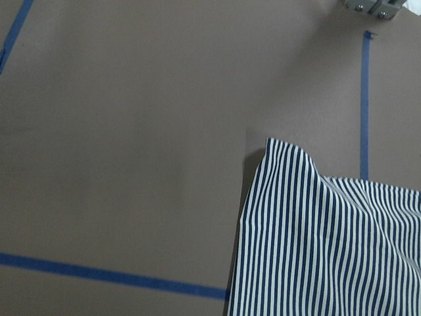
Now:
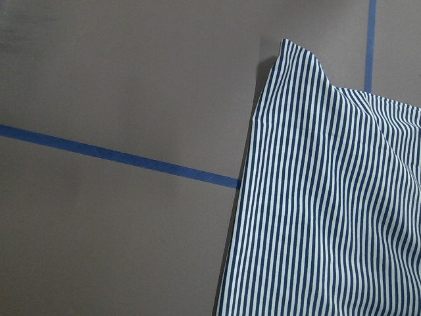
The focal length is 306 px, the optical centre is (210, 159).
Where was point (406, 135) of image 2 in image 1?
[410, 228]
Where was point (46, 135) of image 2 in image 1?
[17, 261]
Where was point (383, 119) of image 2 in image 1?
[382, 212]
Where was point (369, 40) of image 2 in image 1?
[362, 123]
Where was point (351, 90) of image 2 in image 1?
[346, 180]
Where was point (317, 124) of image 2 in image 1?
[310, 225]
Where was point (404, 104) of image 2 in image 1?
[405, 189]
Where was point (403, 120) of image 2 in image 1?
[405, 210]
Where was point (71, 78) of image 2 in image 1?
[45, 193]
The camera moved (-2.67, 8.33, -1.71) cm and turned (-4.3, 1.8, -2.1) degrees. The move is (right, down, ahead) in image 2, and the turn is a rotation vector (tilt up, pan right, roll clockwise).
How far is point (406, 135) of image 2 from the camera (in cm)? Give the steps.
Match in image 1: (410, 228)
Lens distortion: small
Corrected for the turn = (410, 228) rotated by (4.3, -1.8, 2.1) degrees = (392, 210)
Disparity in y = 210 − 135 = 75 px
Pixels from centre = 210 − 159 = 51 px
Depth = (focal length × move down − pixels from centre × move ahead) / disparity = (306 × 8.33 − 51 × (-1.71)) / 75 = (2548.98 − (-87.21)) / 75 = 2636.19 / 75 = 35.1 cm
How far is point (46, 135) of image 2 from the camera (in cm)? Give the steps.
Match in image 1: (17, 261)
Lens distortion: small
Corrected for the turn = (17, 261) rotated by (4.3, -1.8, 2.1) degrees = (4, 231)
Disparity in y = 231 − 135 = 96 px
Pixels from centre = 231 − 159 = 72 px
Depth = (focal length × move down − pixels from centre × move ahead) / disparity = (306 × 8.33 − 72 × (-1.71)) / 96 = (2548.98 − (-123.12)) / 96 = 2672.1 / 96 = 27.8 cm
